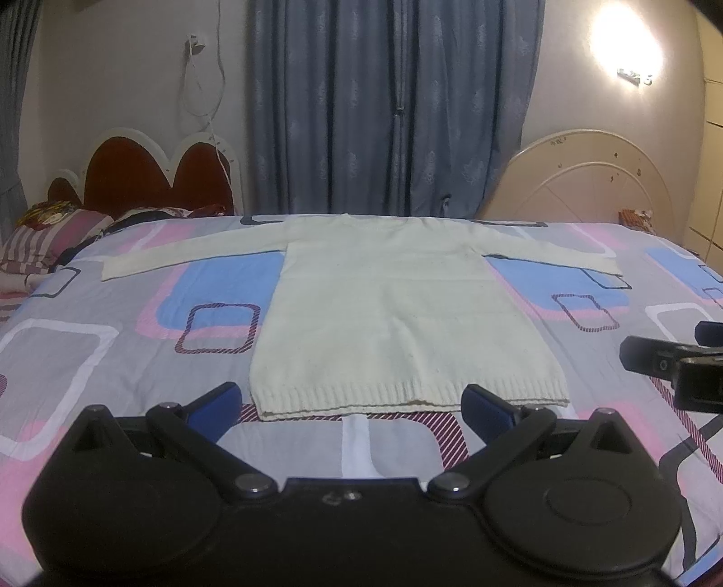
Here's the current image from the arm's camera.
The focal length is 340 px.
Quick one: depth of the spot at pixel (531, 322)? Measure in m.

0.492 metres

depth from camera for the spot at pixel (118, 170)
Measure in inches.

53.5 inches

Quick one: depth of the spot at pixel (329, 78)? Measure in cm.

127.6 centimetres

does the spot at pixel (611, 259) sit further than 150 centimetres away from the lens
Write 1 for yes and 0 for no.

0

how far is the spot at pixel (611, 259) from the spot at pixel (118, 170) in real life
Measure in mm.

2148 millimetres

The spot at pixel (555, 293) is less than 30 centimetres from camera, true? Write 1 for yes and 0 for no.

0

